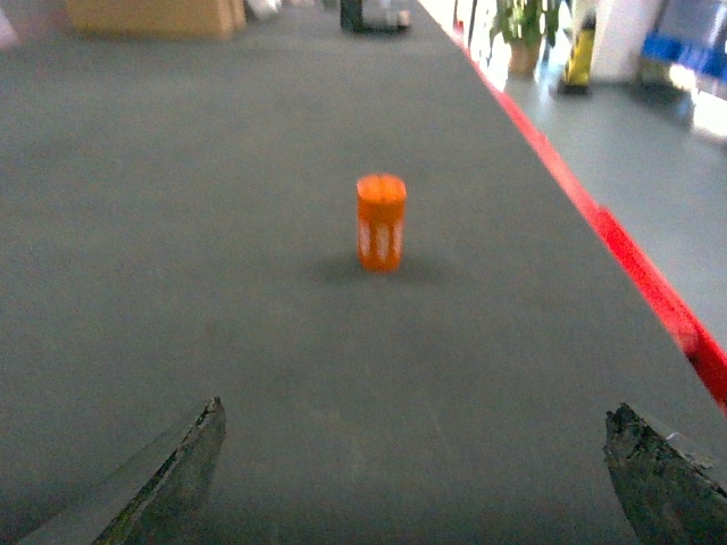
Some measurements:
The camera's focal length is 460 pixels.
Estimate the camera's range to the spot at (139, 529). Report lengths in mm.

about 69 millimetres

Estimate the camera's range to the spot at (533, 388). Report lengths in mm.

about 343 millimetres

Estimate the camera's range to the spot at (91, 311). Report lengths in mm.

about 397 millimetres

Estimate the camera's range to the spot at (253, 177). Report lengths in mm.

about 630 millimetres

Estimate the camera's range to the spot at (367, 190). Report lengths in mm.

about 414 millimetres

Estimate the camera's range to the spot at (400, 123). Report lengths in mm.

about 831 millimetres

